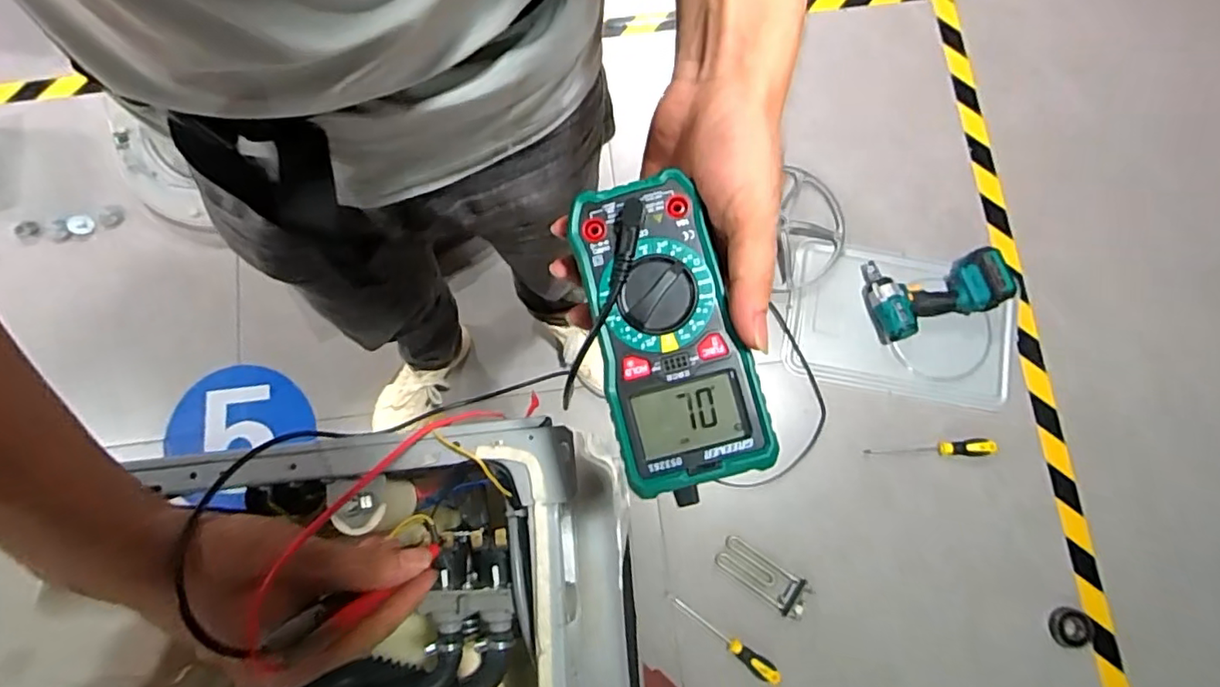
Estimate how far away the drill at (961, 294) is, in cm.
116.7
